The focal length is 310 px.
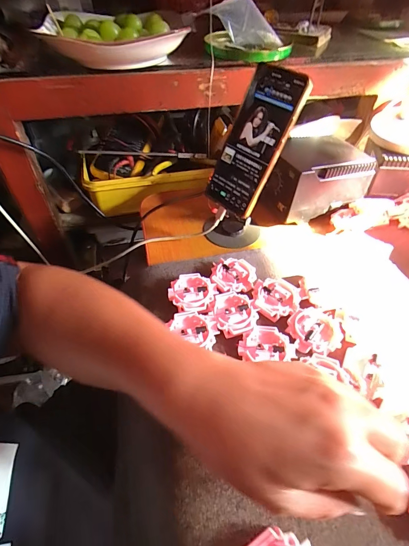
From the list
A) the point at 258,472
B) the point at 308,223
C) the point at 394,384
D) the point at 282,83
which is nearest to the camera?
the point at 258,472

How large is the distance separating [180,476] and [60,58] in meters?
0.512

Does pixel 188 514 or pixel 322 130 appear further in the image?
pixel 322 130

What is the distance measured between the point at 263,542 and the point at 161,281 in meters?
0.261

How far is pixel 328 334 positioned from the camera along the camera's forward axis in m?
0.325

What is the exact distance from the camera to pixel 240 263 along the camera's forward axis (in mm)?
386

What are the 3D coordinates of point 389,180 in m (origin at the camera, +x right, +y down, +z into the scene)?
(0.288, -0.144, 0.484)

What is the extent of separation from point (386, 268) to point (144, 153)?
45.0 centimetres

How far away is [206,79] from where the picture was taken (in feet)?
1.435

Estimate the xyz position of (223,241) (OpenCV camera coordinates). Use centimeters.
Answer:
(2.7, -4.6, 45.0)

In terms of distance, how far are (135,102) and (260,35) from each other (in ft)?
0.770

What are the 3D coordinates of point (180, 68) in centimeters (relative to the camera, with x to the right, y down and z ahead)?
(-3.3, -27.8, 42.2)

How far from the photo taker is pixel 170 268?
0.402 metres

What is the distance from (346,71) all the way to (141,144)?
366 mm

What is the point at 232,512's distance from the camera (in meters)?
0.231

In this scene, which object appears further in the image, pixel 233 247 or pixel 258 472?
pixel 233 247

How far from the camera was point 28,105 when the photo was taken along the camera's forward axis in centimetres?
40.7

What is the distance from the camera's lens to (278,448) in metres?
0.157

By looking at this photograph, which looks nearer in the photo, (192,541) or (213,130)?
(192,541)

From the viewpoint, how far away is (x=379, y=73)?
0.499 m

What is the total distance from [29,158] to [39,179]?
0.151 ft

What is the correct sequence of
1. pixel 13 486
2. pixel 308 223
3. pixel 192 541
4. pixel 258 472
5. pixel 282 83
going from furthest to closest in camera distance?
pixel 308 223, pixel 282 83, pixel 13 486, pixel 192 541, pixel 258 472

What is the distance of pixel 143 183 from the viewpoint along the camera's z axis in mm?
542
